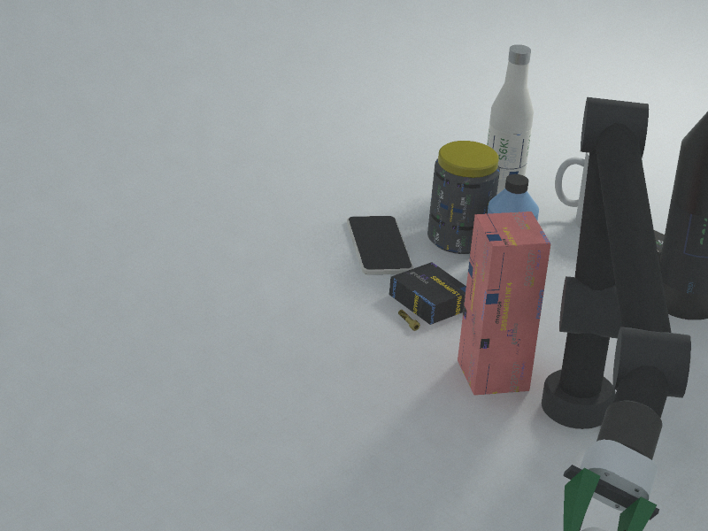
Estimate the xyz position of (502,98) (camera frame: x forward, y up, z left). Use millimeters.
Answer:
(2692, 233, -207)

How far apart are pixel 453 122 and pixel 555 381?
0.74m

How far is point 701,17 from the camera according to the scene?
3385mm

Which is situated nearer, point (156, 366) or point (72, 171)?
point (156, 366)

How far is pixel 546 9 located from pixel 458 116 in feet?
1.53

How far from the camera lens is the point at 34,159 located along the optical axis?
9.110ft

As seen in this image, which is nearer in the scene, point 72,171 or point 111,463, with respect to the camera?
point 111,463

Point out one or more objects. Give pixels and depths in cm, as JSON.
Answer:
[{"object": "bottle", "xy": [512, 117], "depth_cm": 268.9}, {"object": "phone", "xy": [379, 245], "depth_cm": 262.4}]

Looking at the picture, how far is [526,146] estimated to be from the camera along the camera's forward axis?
2.72 m

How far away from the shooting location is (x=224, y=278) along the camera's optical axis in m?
2.54

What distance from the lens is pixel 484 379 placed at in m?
2.34

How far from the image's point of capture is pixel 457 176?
2.58m

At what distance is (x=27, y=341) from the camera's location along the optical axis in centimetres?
238.4

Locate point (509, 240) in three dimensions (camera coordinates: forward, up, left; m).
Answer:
(2.257, 0.029, -0.181)

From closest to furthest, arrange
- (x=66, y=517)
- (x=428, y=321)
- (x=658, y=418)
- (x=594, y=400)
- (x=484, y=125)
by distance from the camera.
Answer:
1. (x=658, y=418)
2. (x=66, y=517)
3. (x=594, y=400)
4. (x=428, y=321)
5. (x=484, y=125)

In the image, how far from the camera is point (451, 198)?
259.0 cm

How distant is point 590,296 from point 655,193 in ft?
2.06

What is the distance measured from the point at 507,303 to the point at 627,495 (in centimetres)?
43.8
